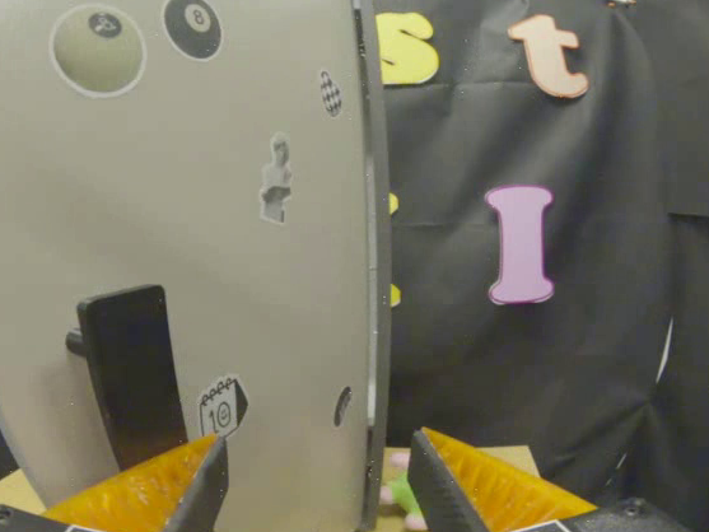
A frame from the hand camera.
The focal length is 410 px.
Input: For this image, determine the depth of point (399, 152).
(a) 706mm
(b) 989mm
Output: (b)
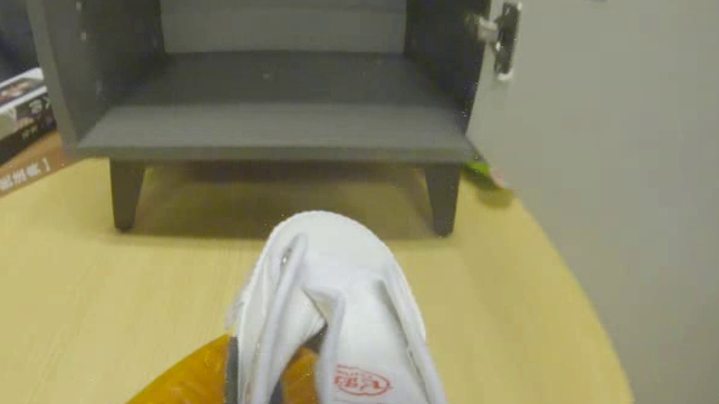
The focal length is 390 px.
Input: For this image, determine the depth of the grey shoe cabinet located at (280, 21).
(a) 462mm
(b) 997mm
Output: (a)
